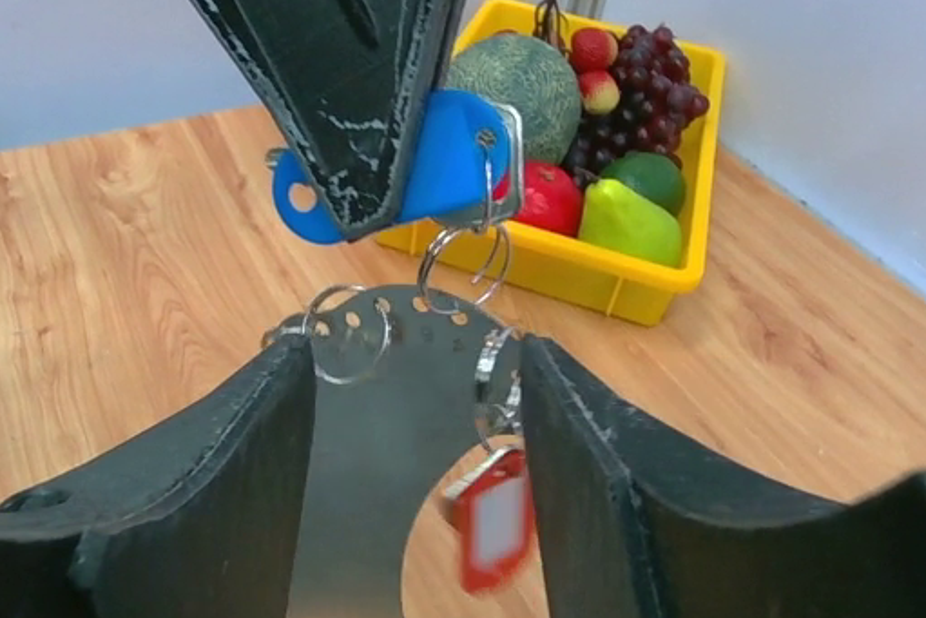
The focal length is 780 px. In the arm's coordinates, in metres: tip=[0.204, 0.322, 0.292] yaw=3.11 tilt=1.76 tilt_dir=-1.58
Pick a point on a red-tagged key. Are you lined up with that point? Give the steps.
Red-tagged key: at (491, 522)
Going straight down, the gripper lands at: (379, 472)
Offset right in the image ≈ 0.026 m
Offset up in the image ≈ -0.006 m
Image right, in the arm's axes = (cos(yaw), sin(yaw)) = (cos(3.11), sin(3.11)) = (-1.000, 0.032)
Image up, in the arm's axes = (-sin(yaw), cos(yaw)) = (-0.032, -1.000)
Move = offset right × image right + offset up × image up = 0.026 × (-1.000, 0.032) + (-0.006) × (-0.032, -1.000) = (-0.026, 0.007) m
Target = tip + move = (0.204, 0.322) + (-0.026, 0.007) = (0.178, 0.329) m
Distance to move = √((-0.026)² + 0.007²) = 0.027 m
Lined up (within 0.02 m)? 0.027 ≥ 0.02, so no
